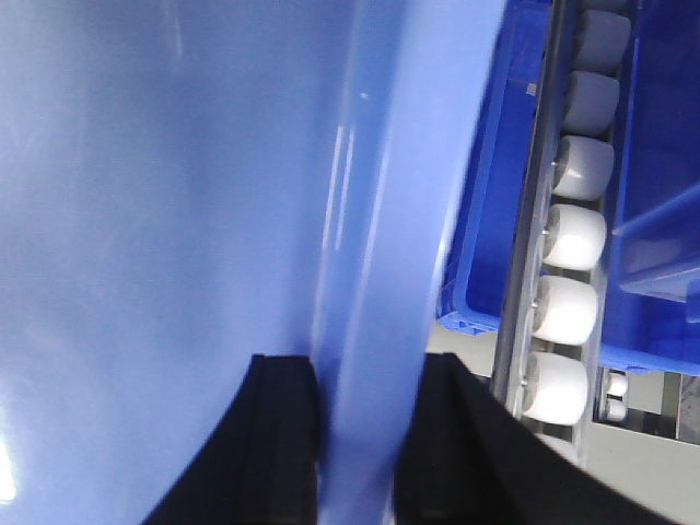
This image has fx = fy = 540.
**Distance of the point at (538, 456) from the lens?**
7.4 cm.

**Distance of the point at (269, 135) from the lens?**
17.0 cm.

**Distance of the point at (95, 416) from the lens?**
17.4 cm.

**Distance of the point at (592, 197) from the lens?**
25.1 cm.

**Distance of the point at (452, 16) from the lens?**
8.1 cm.

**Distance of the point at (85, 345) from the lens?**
17.3 cm.

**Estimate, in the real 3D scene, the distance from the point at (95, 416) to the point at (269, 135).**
10.6 cm.

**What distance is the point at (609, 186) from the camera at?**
24.2 cm.

